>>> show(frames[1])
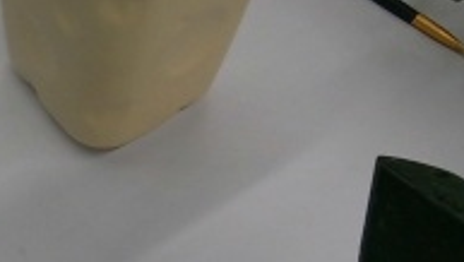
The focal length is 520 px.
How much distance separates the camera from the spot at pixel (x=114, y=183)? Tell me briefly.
Approximately 0.234 metres.
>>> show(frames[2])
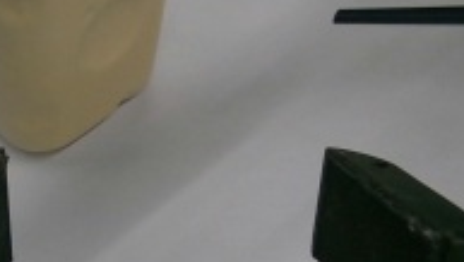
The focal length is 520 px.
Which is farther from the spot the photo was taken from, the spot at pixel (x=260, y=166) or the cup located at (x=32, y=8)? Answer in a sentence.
The spot at pixel (x=260, y=166) is further away.
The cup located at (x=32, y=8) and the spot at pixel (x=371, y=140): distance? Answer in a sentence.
It's about 0.181 metres.
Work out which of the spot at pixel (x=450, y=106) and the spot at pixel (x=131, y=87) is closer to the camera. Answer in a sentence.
It looks like the spot at pixel (x=131, y=87) is nearer.
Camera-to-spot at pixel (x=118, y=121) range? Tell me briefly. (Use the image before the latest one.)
About 0.219 metres from the camera.
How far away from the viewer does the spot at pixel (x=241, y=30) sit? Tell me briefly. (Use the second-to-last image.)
About 0.313 metres from the camera.
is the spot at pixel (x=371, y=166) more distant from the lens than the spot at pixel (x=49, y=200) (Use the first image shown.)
yep
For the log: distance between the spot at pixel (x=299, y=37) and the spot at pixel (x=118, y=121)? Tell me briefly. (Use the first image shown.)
About 0.144 metres, straight-line.
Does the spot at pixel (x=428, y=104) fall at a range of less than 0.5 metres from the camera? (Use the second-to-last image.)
yep
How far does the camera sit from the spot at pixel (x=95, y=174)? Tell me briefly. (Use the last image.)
About 0.231 metres.
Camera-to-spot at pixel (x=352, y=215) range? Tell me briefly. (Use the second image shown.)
About 0.095 metres from the camera.
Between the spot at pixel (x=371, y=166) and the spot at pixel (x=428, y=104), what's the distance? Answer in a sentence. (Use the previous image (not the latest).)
It's about 0.063 metres.
